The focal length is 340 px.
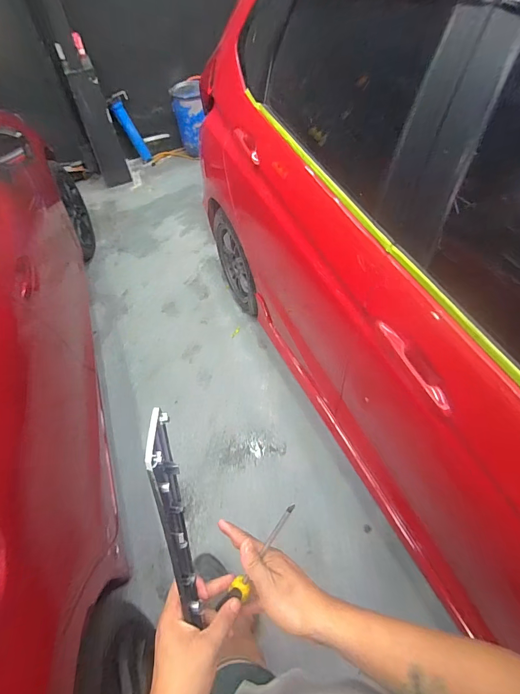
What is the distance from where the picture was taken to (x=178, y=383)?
1.85m

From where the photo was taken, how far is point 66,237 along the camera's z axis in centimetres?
210.1

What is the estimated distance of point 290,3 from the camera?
3.441 ft

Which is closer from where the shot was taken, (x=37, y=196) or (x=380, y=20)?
(x=380, y=20)

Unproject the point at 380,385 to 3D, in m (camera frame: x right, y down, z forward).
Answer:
(0.351, 0.113, 0.983)

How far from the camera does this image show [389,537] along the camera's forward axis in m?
1.31

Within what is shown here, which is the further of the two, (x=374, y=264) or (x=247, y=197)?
(x=247, y=197)

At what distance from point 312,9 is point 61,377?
146.2 cm

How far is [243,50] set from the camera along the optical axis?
129.0 centimetres

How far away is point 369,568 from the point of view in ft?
4.18

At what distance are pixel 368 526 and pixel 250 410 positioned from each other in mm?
713

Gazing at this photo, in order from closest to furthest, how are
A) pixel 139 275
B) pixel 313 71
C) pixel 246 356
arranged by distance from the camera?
pixel 313 71, pixel 246 356, pixel 139 275

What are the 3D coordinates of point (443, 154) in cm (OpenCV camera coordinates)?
(35.0, -36.6, 64.3)

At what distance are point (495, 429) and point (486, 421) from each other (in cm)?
1.9

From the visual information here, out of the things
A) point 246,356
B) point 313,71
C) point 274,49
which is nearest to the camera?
point 313,71

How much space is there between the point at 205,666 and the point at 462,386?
0.60m

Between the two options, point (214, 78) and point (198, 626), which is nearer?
point (198, 626)

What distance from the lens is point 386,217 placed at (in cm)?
78.0

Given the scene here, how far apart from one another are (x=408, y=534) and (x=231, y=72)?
1.84 m

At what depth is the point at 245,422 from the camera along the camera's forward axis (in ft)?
5.41

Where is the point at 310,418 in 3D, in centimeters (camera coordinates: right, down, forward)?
(24.4, 34.5, 163.4)

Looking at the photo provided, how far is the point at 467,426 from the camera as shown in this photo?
66.0cm

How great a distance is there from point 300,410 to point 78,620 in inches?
45.51
